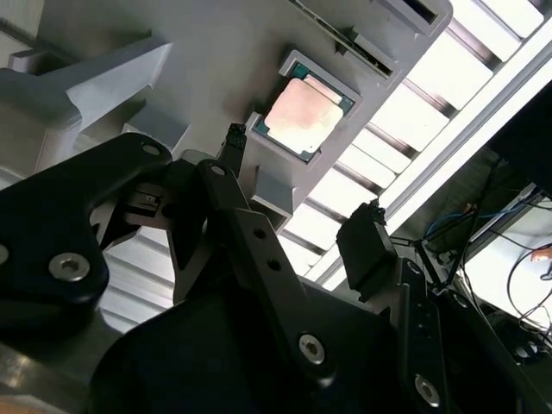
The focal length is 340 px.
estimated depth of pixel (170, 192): 10 cm
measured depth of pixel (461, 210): 132 cm
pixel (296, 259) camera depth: 33 cm
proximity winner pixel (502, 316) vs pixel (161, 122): pixel (161, 122)
